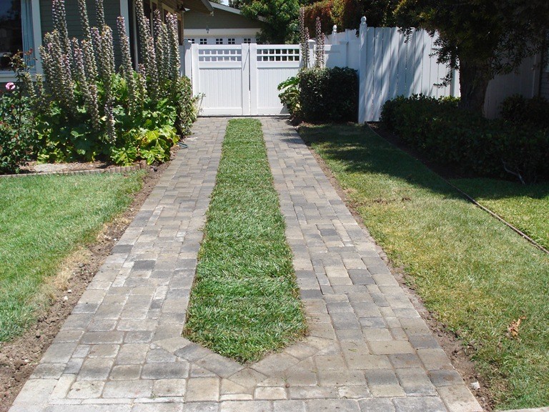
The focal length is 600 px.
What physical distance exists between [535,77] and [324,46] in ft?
16.5

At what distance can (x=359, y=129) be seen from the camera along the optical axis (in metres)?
12.8

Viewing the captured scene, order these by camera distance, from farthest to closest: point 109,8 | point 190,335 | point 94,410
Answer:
1. point 109,8
2. point 190,335
3. point 94,410

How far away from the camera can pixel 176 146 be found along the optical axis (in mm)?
11023

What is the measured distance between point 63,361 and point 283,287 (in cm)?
170

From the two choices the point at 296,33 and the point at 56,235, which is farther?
the point at 296,33

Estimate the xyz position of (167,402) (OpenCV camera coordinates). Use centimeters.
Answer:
(-57, 104, 321)

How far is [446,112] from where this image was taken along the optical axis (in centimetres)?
984

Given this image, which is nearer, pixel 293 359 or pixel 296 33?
pixel 293 359

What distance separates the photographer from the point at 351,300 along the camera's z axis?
4.44 m

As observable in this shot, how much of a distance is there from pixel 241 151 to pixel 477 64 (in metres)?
4.05

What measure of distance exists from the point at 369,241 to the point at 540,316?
1945 millimetres

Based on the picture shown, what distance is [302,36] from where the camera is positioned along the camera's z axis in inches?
591

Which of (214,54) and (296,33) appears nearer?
(214,54)

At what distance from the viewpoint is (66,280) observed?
4.73 m

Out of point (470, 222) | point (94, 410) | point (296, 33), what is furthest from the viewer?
point (296, 33)

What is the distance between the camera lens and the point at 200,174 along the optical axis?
8.70 m

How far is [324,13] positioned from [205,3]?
876 cm

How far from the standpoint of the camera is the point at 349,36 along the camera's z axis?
623 inches

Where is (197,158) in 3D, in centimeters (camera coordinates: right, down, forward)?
(-128, -79, 999)

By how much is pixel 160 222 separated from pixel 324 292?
2.45 metres

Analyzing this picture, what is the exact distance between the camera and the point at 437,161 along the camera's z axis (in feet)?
29.9

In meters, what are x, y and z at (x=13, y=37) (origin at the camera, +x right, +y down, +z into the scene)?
(-5.16, -3.32, 11.88)
